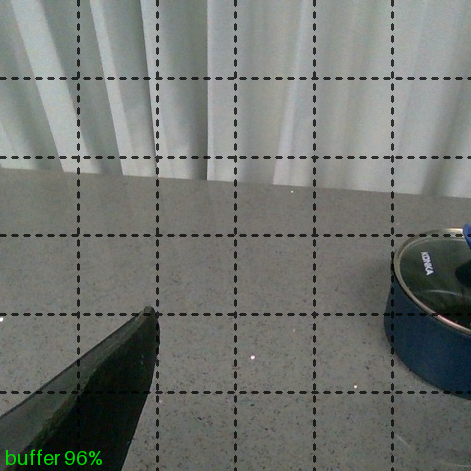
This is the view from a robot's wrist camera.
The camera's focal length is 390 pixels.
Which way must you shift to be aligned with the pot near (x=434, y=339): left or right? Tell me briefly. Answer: Should be right.
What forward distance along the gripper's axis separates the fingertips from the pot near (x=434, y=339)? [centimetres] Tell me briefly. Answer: Something like 17.5 centimetres.
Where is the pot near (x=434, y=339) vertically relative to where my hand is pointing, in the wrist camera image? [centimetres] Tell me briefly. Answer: 17.5 centimetres down.
